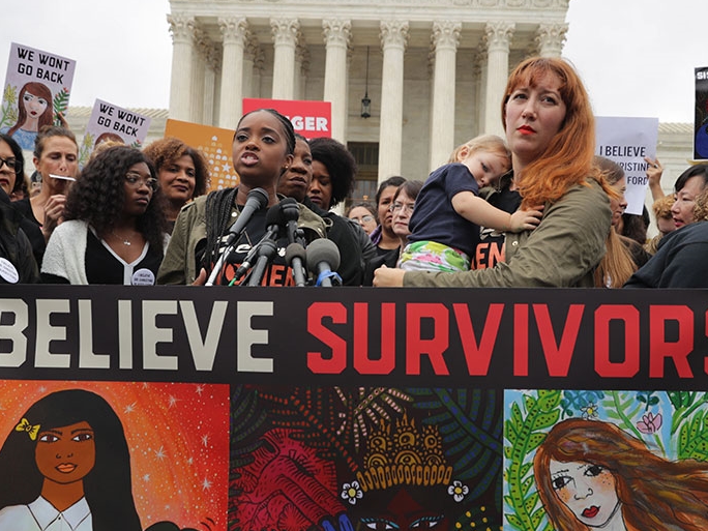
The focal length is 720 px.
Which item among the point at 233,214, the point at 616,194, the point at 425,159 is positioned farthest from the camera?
the point at 425,159

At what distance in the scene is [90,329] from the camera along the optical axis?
2.52 m

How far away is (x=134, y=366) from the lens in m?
2.51

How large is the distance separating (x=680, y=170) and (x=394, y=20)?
14.7m

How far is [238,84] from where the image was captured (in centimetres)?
3458

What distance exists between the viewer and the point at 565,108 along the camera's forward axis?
277 cm

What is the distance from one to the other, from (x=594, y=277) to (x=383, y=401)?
1.02m

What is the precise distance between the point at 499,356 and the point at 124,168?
267 cm

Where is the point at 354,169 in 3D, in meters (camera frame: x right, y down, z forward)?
(0.00, -0.78, 5.84)

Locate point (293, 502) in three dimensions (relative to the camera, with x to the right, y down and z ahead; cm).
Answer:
(-20, 79, 239)

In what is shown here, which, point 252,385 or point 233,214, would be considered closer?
point 252,385

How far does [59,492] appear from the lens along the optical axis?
2.47 m

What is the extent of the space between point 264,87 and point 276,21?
4840 millimetres

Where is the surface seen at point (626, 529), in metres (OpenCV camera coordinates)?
(0.88, 0.85, 2.34)

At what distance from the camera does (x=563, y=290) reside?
2396mm

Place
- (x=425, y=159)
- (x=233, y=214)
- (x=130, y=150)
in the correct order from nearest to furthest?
(x=233, y=214)
(x=130, y=150)
(x=425, y=159)

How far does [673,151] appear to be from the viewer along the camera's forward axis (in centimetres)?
3093

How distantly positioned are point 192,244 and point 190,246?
1 centimetres

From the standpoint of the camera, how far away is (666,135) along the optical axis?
31.3 meters

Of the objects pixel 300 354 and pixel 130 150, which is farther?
pixel 130 150

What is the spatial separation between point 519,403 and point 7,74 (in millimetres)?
7302

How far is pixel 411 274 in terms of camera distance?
256 cm

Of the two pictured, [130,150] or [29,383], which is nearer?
[29,383]
